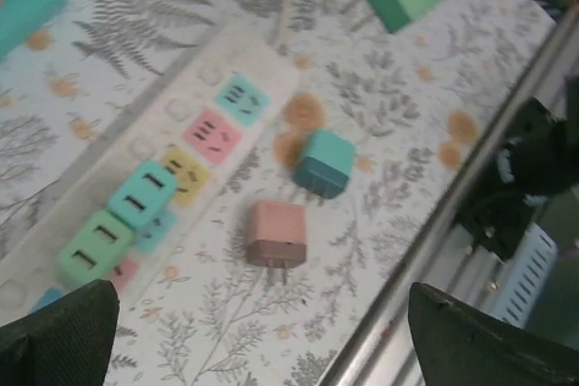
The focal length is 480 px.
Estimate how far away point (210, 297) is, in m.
0.35
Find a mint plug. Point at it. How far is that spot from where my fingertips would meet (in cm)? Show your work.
Where the fingertips would meet: at (260, 291), depth ≈ 14.9 cm
Mint plug: at (94, 251), depth ≈ 25.8 cm
Forward = object depth - fingertip depth = 25.8 - 14.9 = 10.9 cm
Right of the fingertips ≈ -8.9 cm
Down from the fingertips ≈ -0.8 cm
Distance = √(forward² + right² + down²) = √(10.9² + (-8.9)² + (-0.8)²) = 14.1 cm
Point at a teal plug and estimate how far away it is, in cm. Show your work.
Position in the image: (142, 194)
Edges: (121, 221), (167, 169)
Apparent size = √((167 - 121)² + (221 - 169)²) = 69 px
True size ≈ 4.1 cm
Distance = focal length × true size / apparent size = 480 × 4.1 / 69 = 28.5 cm
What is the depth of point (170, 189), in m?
0.28
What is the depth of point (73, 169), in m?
0.34
